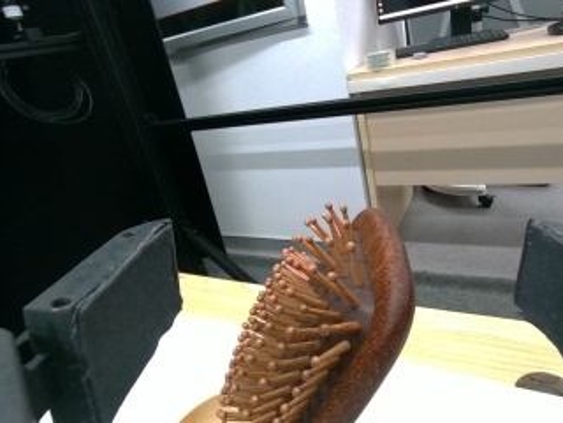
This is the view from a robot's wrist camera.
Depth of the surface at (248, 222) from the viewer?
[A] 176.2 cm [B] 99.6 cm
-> [A]
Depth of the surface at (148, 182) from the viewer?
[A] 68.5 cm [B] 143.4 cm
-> [B]
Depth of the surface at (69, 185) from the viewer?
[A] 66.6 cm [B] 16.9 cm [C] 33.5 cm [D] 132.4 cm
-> [D]
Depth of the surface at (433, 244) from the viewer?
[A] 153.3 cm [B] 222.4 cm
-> [A]
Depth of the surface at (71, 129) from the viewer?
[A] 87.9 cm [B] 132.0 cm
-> [B]
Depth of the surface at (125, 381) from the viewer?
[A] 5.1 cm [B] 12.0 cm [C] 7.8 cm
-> [C]
